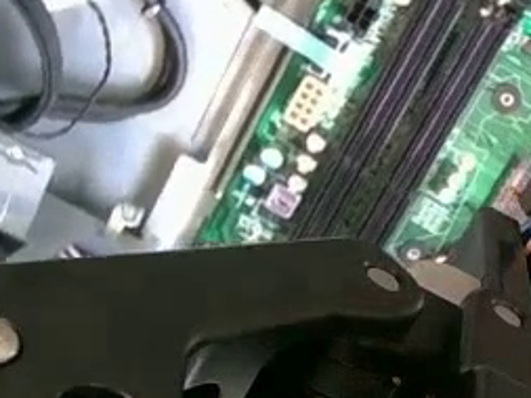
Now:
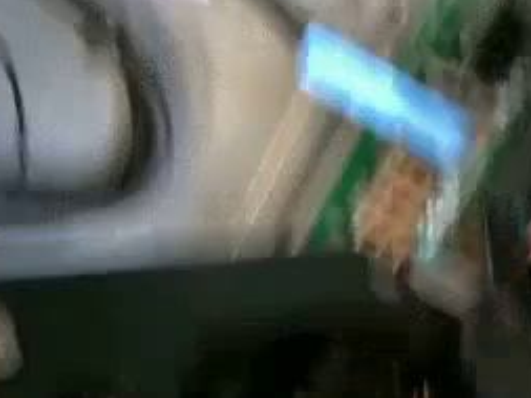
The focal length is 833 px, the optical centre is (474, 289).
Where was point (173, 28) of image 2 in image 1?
[191, 9]
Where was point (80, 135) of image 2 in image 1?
[136, 66]
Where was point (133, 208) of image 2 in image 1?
[167, 109]
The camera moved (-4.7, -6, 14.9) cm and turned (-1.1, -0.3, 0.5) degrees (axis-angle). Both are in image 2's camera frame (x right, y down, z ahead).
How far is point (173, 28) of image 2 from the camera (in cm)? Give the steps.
Match in image 1: (191, 9)
Lens distortion: small
Without the rotation = (191, 9) rotated by (1.1, 0.3, -0.5) degrees = (191, -6)
Shift in y = -6 − 28 = -34 px
Pixels from centre = -6 − 289 = -295 px
Depth = (focal length × move down − pixels from centre × move ahead) / shift = (833 × (-6) − (-295) × 14.9) / (-34) = (-4998 − (-4395.5)) / (-34) = -602.5 / (-34) = 17.7 cm
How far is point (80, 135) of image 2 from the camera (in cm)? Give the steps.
Match in image 1: (136, 66)
Lens distortion: small
Without the rotation = (136, 66) rotated by (1.1, 0.3, -0.5) degrees = (137, 52)
Shift in y = 52 − 135 = -83 px
Pixels from centre = 52 − 289 = -237 px
Depth = (focal length × move down − pixels from centre × move ahead) / shift = (833 × (-6) − (-237) × 14.9) / (-83) = (-4998 − (-3531.3)) / (-83) = -1466.7 / (-83) = 17.7 cm
